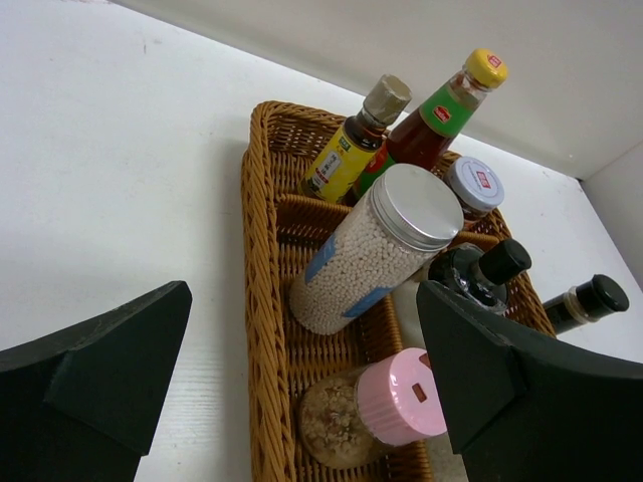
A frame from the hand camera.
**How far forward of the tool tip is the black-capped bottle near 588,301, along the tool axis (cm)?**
~12.1 cm.

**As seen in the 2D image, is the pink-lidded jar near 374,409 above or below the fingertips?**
Below.

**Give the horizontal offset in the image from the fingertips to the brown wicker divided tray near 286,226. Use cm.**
2.0 cm to the left.

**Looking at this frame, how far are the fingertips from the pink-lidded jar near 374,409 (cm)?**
~10.2 cm.

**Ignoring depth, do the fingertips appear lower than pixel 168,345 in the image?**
No.

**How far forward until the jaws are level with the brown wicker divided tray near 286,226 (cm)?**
~15.6 cm.

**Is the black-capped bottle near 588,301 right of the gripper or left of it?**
Right.

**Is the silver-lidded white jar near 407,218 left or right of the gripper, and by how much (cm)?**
5.6 cm to the right.

